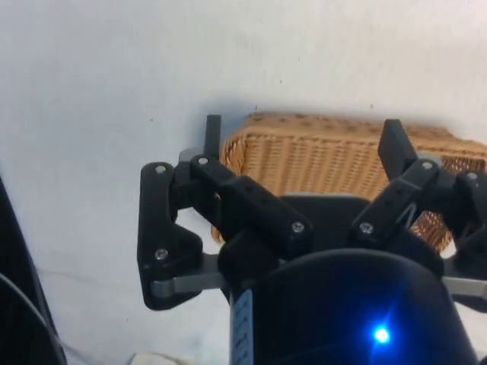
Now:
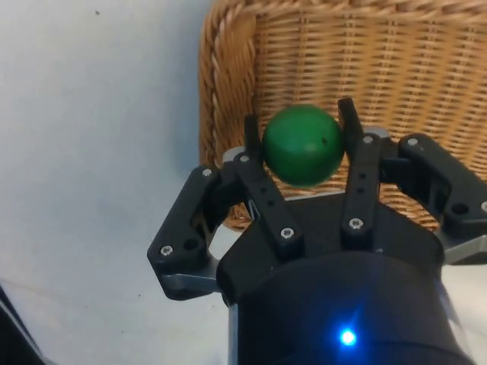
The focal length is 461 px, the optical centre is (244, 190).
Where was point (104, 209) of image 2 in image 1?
[131, 231]
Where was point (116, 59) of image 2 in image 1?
[159, 144]
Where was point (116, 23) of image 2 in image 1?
[162, 126]
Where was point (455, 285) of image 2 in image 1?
hidden
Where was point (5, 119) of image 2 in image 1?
[77, 174]
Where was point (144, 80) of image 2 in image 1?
[174, 155]
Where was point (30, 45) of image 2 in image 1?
[106, 134]
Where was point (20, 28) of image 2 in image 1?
[102, 125]
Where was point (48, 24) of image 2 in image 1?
[120, 124]
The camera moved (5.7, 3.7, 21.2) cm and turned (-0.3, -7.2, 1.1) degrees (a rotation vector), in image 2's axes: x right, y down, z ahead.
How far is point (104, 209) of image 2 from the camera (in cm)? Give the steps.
Same point in image 1: (131, 231)
Lens distortion: small
Corrected for the turn = (131, 231) rotated by (0.3, 7.2, -1.1) degrees = (192, 229)
Parallax in x = 192 − 104 = 88 px
Pixels from centre = 192 − 244 = -52 px
Depth = (focal length × move right − pixels from centre × move ahead) ÷ parallax = (461 × 5.7 − (-52) × 21.2) ÷ 88 = (2627.7 − (-1102.4)) ÷ 88 = 3730.1 ÷ 88 = 42.4 cm
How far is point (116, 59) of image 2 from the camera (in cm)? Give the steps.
Same point in image 1: (159, 144)
Lens distortion: small
Corrected for the turn = (159, 144) rotated by (0.3, 7.2, -1.1) degrees = (217, 143)
Parallax in x = 217 − 116 = 101 px
Pixels from centre = 217 − 244 = -27 px
Depth = (focal length × move right − pixels from centre × move ahead) ÷ parallax = (461 × 5.7 − (-27) × 21.2) ÷ 101 = (2627.7 − (-572.4)) ÷ 101 = 3200.1 ÷ 101 = 31.7 cm
